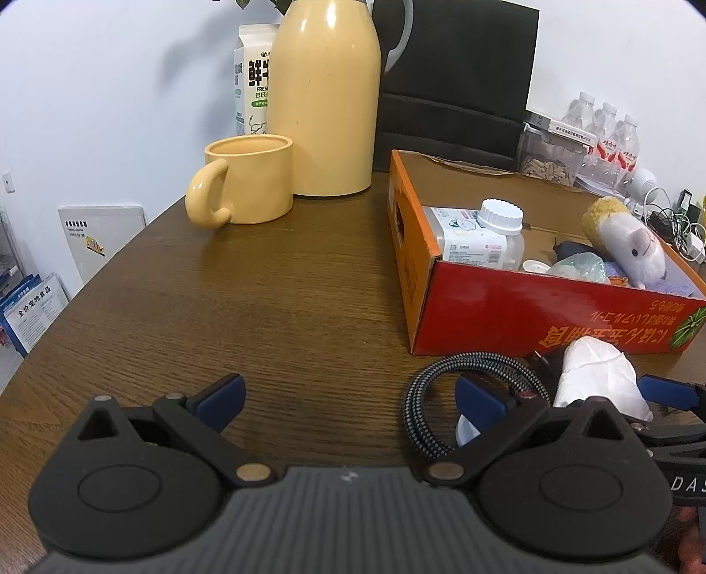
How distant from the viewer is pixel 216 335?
0.651ft

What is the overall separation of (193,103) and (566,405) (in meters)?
0.746

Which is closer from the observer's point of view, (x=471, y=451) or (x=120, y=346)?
(x=471, y=451)

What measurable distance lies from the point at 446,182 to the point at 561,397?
26.7 centimetres

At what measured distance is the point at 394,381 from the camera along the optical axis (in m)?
0.182

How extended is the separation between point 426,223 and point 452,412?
107 millimetres

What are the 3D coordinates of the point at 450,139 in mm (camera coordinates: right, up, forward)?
(150, 235, 444)

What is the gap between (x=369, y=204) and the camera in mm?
374

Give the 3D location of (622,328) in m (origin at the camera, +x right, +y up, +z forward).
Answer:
(0.198, -0.024, 0.178)

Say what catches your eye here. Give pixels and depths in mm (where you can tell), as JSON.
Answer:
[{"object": "black chair", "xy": [454, 84], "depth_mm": 395}, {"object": "milk carton", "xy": [251, 79], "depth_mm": 362}, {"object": "yellow mug", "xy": [247, 181], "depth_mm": 287}, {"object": "coiled braided cable", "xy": [441, 397]}, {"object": "tall yellow thermos", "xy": [324, 97], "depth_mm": 307}]

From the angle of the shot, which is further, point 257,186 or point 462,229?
point 257,186

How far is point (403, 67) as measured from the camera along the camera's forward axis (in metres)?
0.394

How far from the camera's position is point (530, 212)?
14.17 inches

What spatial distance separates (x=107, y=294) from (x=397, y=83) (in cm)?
45.3

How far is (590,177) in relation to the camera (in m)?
0.475

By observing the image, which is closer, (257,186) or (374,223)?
(257,186)

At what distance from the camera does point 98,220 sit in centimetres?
72.5

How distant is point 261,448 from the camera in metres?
0.143
